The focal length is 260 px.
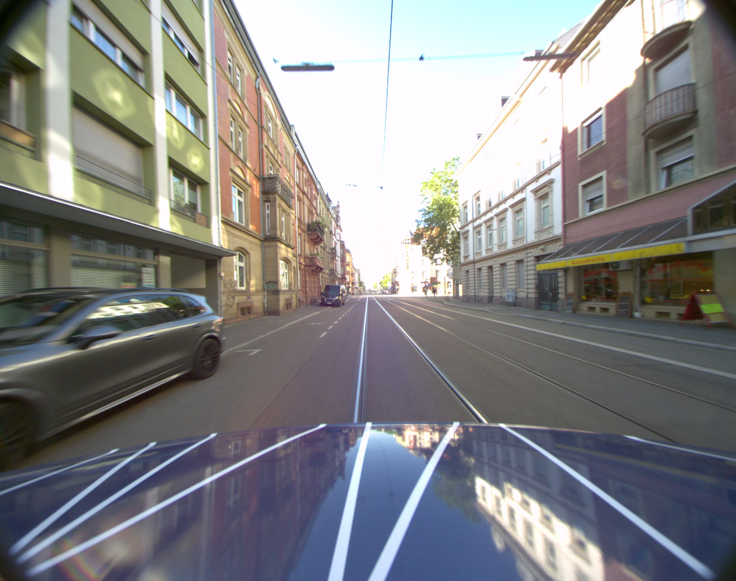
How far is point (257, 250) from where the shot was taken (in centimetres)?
1632

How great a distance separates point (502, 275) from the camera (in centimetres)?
2159

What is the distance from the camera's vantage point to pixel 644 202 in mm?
10276

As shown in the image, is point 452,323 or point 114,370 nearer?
point 114,370

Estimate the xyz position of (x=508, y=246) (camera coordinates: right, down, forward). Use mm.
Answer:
(10892, -3638, 20278)

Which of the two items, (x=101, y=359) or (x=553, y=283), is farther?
(x=553, y=283)

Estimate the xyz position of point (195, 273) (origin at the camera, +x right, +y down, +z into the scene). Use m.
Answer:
(-7.90, -0.90, 11.71)

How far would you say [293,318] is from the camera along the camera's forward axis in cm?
1626

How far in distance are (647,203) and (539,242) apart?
6.04 meters

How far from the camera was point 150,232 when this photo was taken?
6.97 meters

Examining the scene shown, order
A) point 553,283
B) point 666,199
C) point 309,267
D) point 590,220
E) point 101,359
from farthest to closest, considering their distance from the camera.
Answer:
1. point 309,267
2. point 553,283
3. point 590,220
4. point 666,199
5. point 101,359

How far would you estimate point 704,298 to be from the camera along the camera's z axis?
8118 millimetres

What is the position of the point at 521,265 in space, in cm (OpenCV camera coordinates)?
(1123, -202, 1911)

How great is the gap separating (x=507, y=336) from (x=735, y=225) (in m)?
7.27

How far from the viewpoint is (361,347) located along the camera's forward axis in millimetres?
7649

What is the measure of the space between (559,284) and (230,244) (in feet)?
60.4

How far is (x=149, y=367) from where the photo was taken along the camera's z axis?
362 centimetres

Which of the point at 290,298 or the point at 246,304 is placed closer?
the point at 246,304

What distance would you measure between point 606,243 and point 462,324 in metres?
7.08

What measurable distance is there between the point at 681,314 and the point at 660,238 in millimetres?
2918

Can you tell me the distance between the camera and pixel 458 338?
863cm

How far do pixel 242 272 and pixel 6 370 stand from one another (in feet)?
44.7

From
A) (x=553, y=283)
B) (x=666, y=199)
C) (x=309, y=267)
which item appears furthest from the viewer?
(x=309, y=267)
